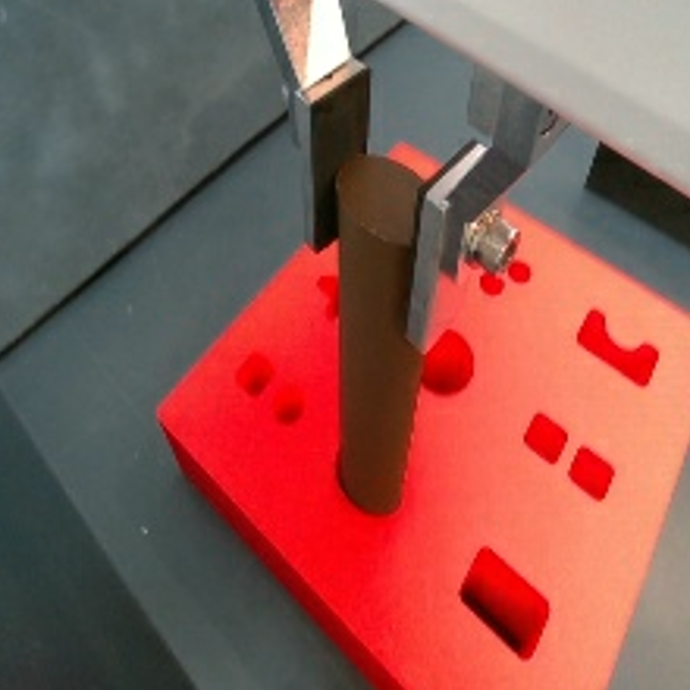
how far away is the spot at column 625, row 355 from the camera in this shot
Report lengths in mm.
~286 mm
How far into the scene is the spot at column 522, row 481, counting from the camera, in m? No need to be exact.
~0.24 m
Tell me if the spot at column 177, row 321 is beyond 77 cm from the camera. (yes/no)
no
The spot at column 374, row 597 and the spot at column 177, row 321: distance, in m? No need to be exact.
~0.22 m
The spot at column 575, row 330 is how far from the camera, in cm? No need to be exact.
~28 cm
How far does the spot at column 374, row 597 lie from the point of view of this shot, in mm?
~216 mm
